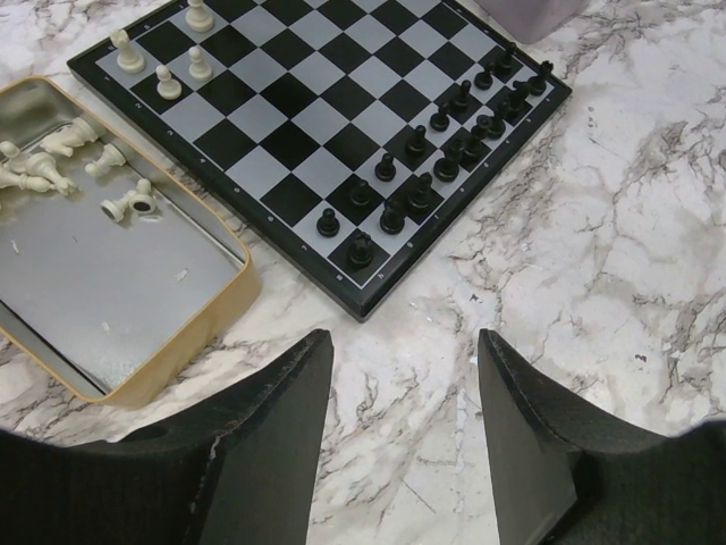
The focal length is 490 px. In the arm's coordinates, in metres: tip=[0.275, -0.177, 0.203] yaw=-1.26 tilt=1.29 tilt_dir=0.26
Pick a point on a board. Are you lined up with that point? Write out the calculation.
Board: pixel (337, 70)
Going straight down, the gripper lands at: (364, 422)
Error right in the picture ≈ -0.035 m
Error up in the picture ≈ 0.267 m
Picture right, in the arm's axes = (cos(yaw), sin(yaw)) = (cos(-1.26), sin(-1.26)) = (0.306, -0.952)
Picture up, in the arm's axes = (-sin(yaw), cos(yaw)) = (0.952, 0.306)
Move = error right * picture right + error up * picture up = -0.035 * (0.306, -0.952) + 0.267 * (0.952, 0.306) = (0.243, 0.115) m
New position = tip + move = (0.275, -0.177) + (0.243, 0.115) = (0.518, -0.062) m
Distance to move = sqrt(0.243^2 + 0.115^2) = 0.269 m
Lined up (within 0.02 m)? 0.269 >= 0.02, so no
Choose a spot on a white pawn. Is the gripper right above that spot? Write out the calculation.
White pawn: pixel (131, 59)
Going straight down, the gripper lands at: (364, 422)
Error right in the picture ≈ -0.181 m
Error up in the picture ≈ 0.244 m
Picture right, in the arm's axes = (cos(yaw), sin(yaw)) = (cos(-1.26), sin(-1.26)) = (0.306, -0.952)
Picture up, in the arm's axes = (-sin(yaw), cos(yaw)) = (0.952, 0.306)
Move = error right * picture right + error up * picture up = -0.181 * (0.306, -0.952) + 0.244 * (0.952, 0.306) = (0.177, 0.247) m
New position = tip + move = (0.275, -0.177) + (0.177, 0.247) = (0.452, 0.070) m
Distance to move = sqrt(0.177^2 + 0.247^2) = 0.304 m
Lined up (within 0.02 m)? 0.304 >= 0.02, so no
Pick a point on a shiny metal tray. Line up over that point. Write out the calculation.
Shiny metal tray: pixel (91, 284)
Going straight down, the gripper lands at: (364, 422)
Error right in the picture ≈ -0.180 m
Error up in the picture ≈ 0.082 m
Picture right, in the arm's axes = (cos(yaw), sin(yaw)) = (cos(-1.26), sin(-1.26)) = (0.306, -0.952)
Picture up, in the arm's axes = (-sin(yaw), cos(yaw)) = (0.952, 0.306)
Move = error right * picture right + error up * picture up = -0.180 * (0.306, -0.952) + 0.082 * (0.952, 0.306) = (0.023, 0.196) m
New position = tip + move = (0.275, -0.177) + (0.023, 0.196) = (0.298, 0.019) m
Distance to move = sqrt(0.023^2 + 0.196^2) = 0.197 m
Lined up before the move (within 0.02 m)? 0.197 >= 0.02, so no
